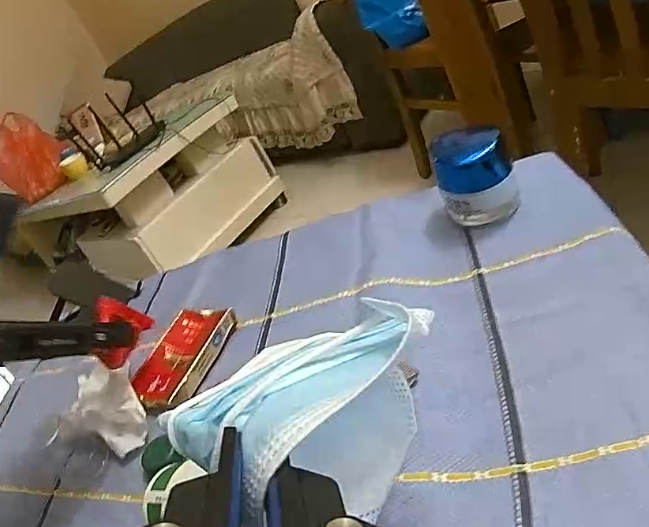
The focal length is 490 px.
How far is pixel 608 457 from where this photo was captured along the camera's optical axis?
18.3 cm

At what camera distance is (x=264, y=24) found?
7.530 ft

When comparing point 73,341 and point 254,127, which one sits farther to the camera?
point 254,127

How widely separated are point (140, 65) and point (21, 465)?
3226mm

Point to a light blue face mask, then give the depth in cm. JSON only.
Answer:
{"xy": [314, 390], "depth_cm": 11.6}

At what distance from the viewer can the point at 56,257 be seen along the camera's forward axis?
195.1cm

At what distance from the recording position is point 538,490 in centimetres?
18.6

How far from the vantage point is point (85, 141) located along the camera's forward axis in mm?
1736

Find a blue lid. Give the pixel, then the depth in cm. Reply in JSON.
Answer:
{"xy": [472, 174], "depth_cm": 34.5}

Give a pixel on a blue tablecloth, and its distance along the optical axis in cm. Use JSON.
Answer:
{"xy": [599, 374], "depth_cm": 22.2}

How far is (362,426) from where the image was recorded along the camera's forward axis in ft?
0.460

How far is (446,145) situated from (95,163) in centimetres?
145.9

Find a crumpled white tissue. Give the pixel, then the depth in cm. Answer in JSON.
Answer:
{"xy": [110, 413], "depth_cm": 32.2}

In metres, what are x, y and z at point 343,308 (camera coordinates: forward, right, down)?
(0.350, 0.014, 0.032)

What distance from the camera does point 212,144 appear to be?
1.606 meters

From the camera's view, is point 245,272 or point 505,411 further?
point 245,272

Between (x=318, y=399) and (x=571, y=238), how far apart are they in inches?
10.77

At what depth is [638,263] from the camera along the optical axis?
266mm

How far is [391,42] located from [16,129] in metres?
1.579

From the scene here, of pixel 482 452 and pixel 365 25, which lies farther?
pixel 365 25

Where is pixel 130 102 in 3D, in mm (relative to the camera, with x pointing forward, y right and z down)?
(3203, -1362, -1209)
